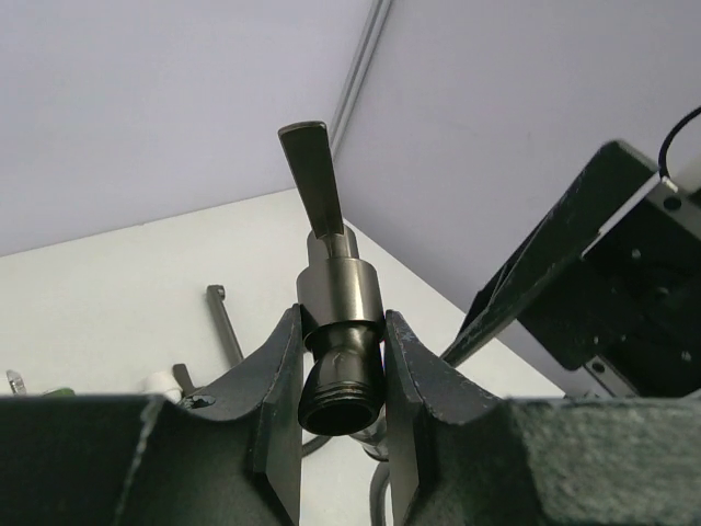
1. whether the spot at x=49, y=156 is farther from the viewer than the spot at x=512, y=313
yes
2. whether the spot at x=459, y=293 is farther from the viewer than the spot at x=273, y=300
yes
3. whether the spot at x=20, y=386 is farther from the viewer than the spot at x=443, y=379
yes
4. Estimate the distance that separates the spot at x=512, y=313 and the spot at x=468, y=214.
0.698 m
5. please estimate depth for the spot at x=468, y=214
0.846 m
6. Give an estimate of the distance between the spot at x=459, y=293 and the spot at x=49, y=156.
0.740 m
